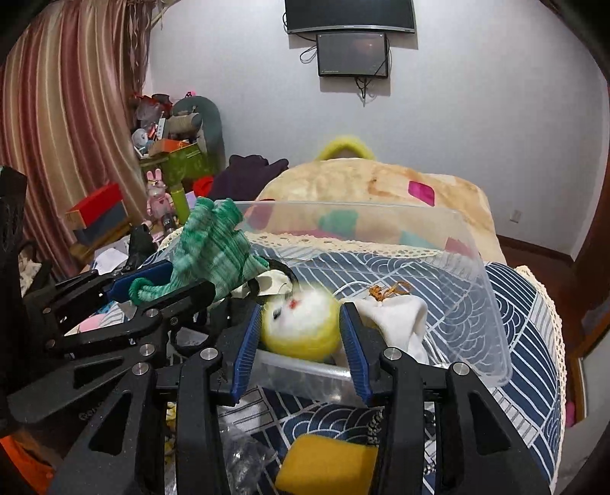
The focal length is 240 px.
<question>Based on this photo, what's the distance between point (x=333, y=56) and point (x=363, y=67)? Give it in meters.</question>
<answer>I'd say 0.17 m.</answer>
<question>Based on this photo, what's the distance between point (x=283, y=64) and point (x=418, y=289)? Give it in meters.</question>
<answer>I'd say 1.51 m.</answer>
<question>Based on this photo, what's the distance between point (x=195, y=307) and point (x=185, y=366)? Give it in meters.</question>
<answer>I'd say 0.06 m.</answer>
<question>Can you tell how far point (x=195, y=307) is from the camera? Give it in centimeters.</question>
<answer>Maybe 13 cm.</answer>
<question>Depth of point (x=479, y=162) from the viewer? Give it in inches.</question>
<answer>Around 41 in.</answer>
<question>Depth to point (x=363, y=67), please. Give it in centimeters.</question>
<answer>About 94 cm.</answer>
